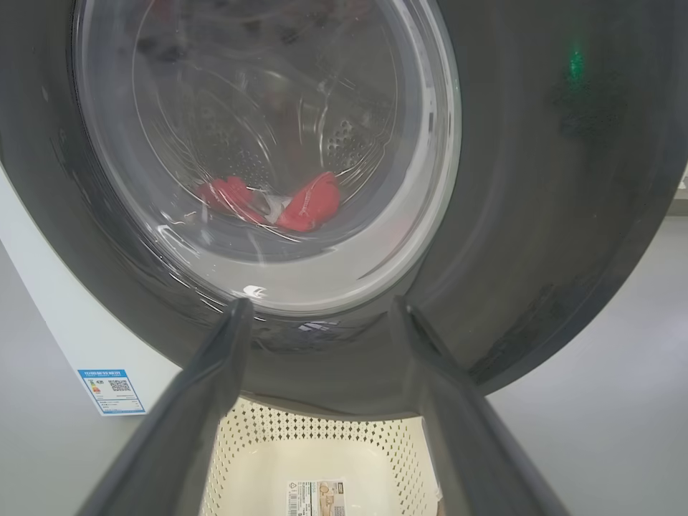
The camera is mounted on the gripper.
> Does pixel (400, 452) fall at a range of less than 21 cm from the camera? Write 1 for yes and 0 for no.
0
> Tell me whether pixel (229, 498) is closer to the camera than pixel (608, 344). Write 1 for yes and 0 for no.
1
> Figure out whether pixel (644, 417) or pixel (244, 426) is nearer the camera.
Pixel (244, 426)
> Please give distance of pixel (644, 417) from pixel (1, 449).
108 cm
> What depth would a depth sensor at the camera report for pixel (326, 429)?
55 cm
